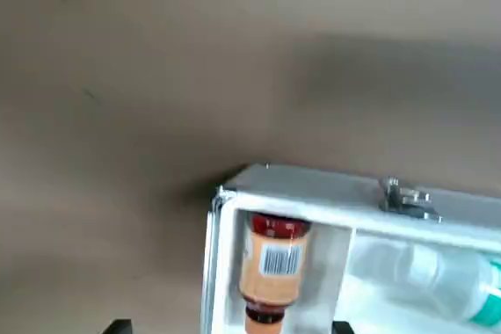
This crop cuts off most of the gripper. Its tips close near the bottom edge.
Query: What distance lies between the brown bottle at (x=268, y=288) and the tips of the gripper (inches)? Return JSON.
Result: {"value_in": 3.1}
